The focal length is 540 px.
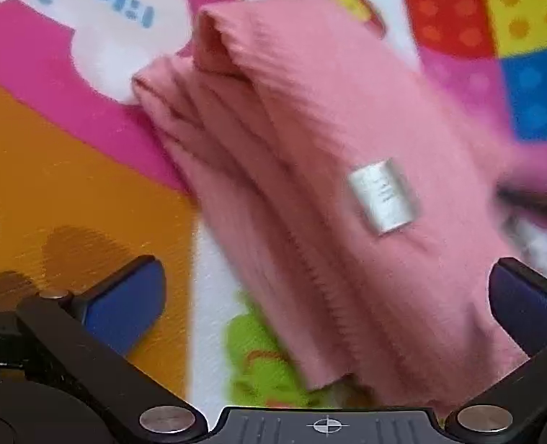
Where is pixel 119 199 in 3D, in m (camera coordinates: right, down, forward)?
(-0.055, -0.007, 0.187)

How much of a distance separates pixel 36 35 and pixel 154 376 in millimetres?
148

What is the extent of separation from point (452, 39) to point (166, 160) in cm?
40.1

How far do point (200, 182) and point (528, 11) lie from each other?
1.433 feet

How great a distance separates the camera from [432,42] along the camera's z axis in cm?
49.9

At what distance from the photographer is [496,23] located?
0.495 metres

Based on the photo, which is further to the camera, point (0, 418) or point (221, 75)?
point (221, 75)

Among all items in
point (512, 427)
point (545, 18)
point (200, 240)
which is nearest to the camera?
point (512, 427)

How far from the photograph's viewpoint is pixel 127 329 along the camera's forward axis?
0.124m

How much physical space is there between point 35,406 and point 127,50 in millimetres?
205

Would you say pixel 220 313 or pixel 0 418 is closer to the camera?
pixel 0 418

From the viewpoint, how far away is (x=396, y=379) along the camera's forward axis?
0.565 feet

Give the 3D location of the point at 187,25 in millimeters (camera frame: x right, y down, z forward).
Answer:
(-49, -107, 283)

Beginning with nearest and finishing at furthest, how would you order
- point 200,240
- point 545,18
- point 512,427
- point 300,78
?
point 512,427
point 300,78
point 200,240
point 545,18

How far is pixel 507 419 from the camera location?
63 mm

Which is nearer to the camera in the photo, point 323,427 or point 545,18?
point 323,427

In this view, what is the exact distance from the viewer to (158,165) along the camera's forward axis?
0.210 m

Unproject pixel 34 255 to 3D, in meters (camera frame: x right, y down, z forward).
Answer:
(-0.072, 0.012, 0.153)

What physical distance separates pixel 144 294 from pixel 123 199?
0.214 feet

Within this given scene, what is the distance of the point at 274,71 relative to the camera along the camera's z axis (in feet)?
0.550

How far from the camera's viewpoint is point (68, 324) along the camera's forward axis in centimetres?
8.9

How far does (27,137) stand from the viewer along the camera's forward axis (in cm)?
17.6

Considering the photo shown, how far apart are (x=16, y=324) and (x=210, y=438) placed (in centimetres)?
4.9
